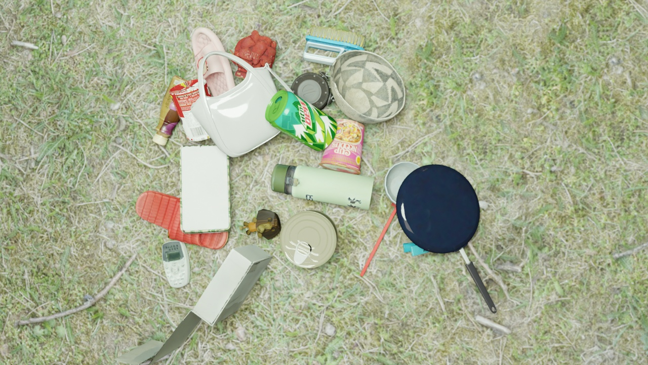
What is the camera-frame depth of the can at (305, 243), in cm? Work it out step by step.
Opposite edges: (308, 210), (308, 268)
Actual size across the line of sight: about 13.3 cm
Apparent size = 268 - 210 = 58 px
Focal length: about 460 px
Distance = focal length * actual size / apparent size = 460 * 13.3 / 58 = 105.5 cm
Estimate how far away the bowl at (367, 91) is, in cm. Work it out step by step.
Opposite edges: (329, 86), (404, 86)
Actual size across the line of sight: about 16.7 cm
Apparent size = 404 - 329 = 75 px
Distance = focal length * actual size / apparent size = 460 * 16.7 / 75 = 102.4 cm
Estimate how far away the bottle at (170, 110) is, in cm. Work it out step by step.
Opposite edges: (179, 77), (161, 145)
Actual size across the line of sight: about 16.9 cm
Apparent size = sqrt((179 - 161)^2 + (145 - 77)^2) = 70 px
Distance = focal length * actual size / apparent size = 460 * 16.9 / 70 = 111.1 cm
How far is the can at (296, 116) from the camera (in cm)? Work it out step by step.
Opposite edges: (269, 102), (332, 140)
Actual size across the line of sight: about 16.0 cm
Apparent size = sqrt((332 - 269)^2 + (140 - 102)^2) = 74 px
Distance = focal length * actual size / apparent size = 460 * 16.0 / 74 = 99.5 cm
